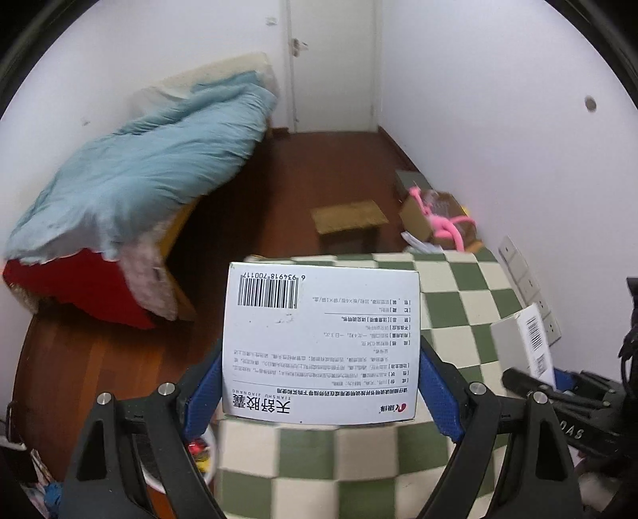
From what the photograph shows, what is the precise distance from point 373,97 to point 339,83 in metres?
0.371

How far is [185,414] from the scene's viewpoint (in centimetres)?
6.0

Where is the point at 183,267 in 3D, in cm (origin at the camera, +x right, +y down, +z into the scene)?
(-66.4, -1.8, 104.1)

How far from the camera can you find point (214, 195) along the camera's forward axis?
1435 millimetres

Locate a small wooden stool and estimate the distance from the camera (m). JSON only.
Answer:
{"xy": [349, 218], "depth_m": 0.917}

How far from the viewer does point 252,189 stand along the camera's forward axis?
1.459 metres

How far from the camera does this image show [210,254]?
3.577 feet

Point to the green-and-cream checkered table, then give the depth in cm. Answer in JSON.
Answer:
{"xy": [359, 459], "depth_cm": 24.7}

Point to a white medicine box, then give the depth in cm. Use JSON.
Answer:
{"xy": [319, 339], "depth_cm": 9.6}

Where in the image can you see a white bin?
(199,451)

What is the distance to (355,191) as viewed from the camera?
143.7 centimetres

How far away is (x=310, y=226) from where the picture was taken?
47.61 inches

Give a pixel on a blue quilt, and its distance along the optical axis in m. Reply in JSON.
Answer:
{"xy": [139, 172], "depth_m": 0.489}

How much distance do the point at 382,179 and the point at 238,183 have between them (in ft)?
3.214

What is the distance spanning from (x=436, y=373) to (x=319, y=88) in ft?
8.242

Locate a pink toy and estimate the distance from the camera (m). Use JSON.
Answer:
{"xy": [434, 219], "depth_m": 0.937}

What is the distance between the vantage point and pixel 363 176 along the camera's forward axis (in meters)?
1.578

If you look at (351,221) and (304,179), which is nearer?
(351,221)

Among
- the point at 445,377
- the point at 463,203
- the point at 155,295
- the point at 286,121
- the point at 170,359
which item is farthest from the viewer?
the point at 286,121

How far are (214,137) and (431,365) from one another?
107.8 cm

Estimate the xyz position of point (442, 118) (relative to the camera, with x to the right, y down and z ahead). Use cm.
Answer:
(65.6, -83.0, 102.5)

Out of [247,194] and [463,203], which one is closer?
[463,203]

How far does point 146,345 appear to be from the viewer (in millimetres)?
775
